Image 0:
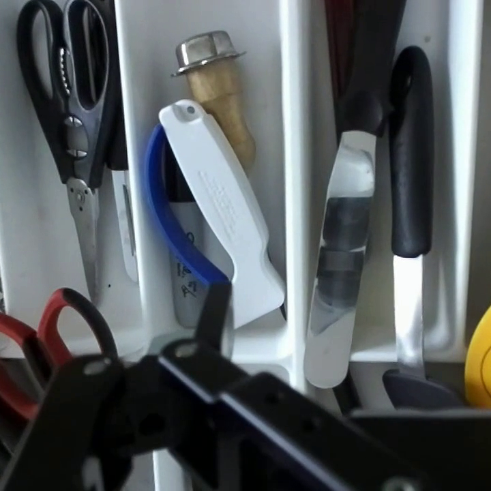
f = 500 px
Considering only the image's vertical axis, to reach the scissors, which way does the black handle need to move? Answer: down
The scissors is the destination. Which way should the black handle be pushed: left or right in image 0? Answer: left
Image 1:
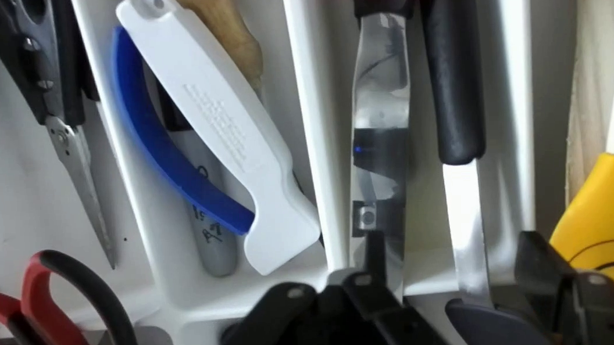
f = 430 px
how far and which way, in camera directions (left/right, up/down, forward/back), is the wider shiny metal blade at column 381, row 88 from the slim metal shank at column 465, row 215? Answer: left 1.6 inches / up 2.4 inches / forward 0.0 inches
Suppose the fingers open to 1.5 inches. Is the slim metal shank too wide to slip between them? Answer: no
